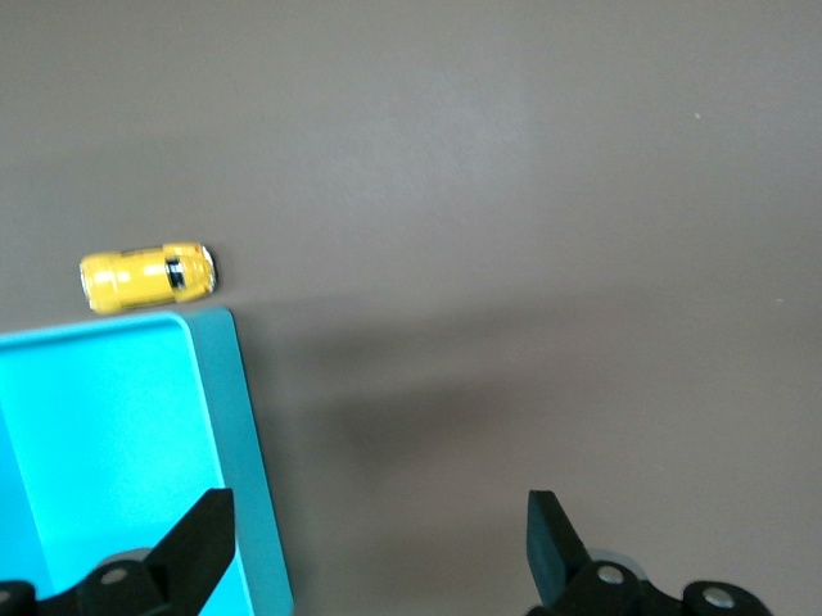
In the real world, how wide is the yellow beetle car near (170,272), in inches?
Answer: 1.8 inches, roughly.
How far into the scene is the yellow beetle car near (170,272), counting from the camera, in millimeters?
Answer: Roughly 400 millimeters.
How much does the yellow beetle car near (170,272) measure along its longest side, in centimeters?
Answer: About 10.4 centimeters, I think.
